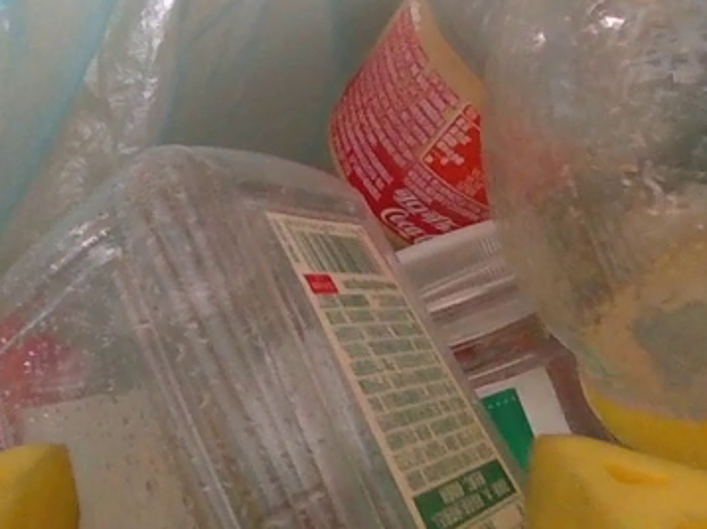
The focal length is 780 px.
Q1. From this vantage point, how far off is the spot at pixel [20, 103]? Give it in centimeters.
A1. around 11.0 cm

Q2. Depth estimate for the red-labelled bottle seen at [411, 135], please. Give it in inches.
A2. around 6.2 in

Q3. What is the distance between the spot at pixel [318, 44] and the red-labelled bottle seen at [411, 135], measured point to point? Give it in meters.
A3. around 0.030 m

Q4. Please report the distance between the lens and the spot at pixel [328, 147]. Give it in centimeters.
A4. around 18.3 cm

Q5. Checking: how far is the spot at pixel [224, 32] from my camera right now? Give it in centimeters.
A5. around 14.1 cm

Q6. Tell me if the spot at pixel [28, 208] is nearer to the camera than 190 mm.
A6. yes

